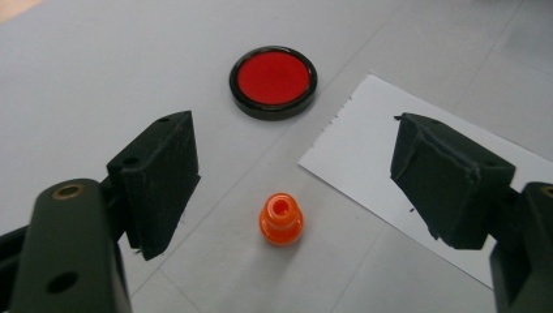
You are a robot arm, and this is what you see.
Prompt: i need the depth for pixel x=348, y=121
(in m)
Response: About 0.212 m.

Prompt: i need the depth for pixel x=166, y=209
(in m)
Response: About 0.084 m.

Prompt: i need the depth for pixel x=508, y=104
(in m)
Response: About 0.218 m.

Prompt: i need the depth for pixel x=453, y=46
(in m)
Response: About 0.251 m.

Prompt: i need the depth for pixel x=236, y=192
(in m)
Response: About 0.185 m.

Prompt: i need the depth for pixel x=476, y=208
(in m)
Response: About 0.074 m.

